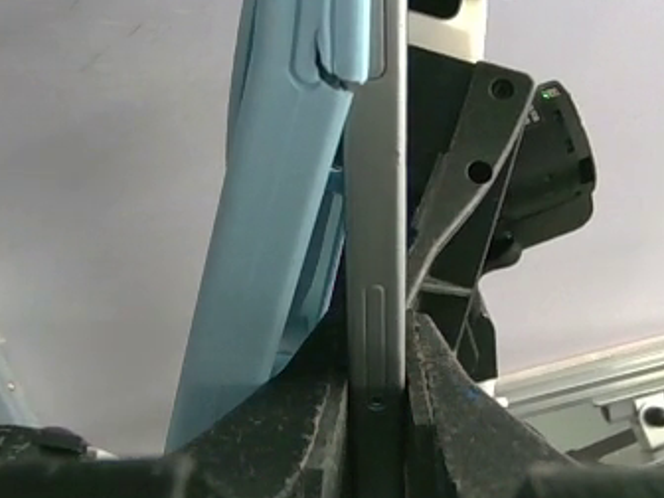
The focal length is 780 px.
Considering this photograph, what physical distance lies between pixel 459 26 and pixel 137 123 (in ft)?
1.39

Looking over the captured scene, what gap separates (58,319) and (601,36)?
56.2 centimetres

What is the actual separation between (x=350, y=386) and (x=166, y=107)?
0.57 meters

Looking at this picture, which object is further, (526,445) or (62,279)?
(62,279)

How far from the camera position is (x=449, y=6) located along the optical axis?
0.28 meters

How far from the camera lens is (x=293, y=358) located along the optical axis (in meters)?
0.11

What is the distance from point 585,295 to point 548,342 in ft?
0.23

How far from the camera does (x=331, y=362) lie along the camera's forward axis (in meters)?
0.11

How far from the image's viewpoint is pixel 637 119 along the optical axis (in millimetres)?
691

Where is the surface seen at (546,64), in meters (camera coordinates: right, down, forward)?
(0.185, -0.160, 0.653)

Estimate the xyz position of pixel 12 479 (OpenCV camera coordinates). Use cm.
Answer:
(-1.4, 1.0, 3.5)

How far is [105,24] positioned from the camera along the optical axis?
60.7 cm

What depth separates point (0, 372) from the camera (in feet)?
2.47

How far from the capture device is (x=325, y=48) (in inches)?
3.62

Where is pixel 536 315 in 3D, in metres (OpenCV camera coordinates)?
(0.216, 0.070, 0.806)

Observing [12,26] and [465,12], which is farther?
[12,26]

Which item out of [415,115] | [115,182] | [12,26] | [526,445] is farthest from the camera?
[115,182]

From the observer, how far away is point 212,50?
0.62 meters

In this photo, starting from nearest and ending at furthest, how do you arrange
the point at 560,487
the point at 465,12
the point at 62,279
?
the point at 560,487 → the point at 465,12 → the point at 62,279

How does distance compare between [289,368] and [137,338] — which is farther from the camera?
[137,338]

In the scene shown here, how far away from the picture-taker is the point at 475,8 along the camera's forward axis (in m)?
0.28
